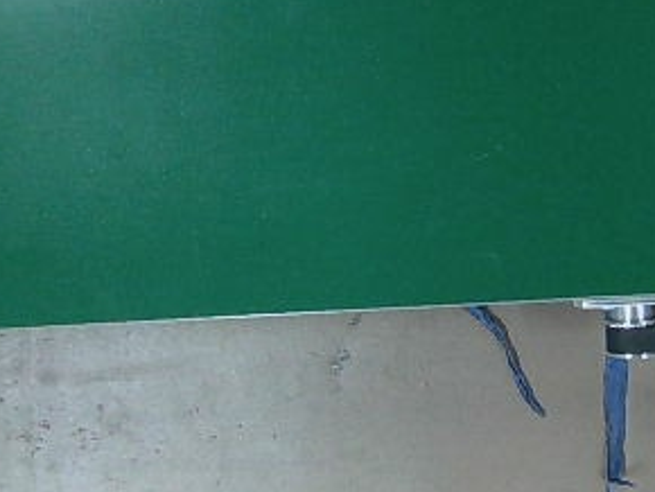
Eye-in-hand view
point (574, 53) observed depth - 14.1in
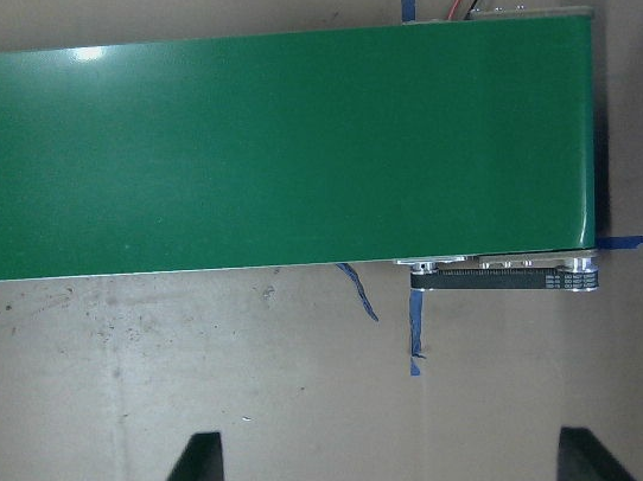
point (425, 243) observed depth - 14.2in
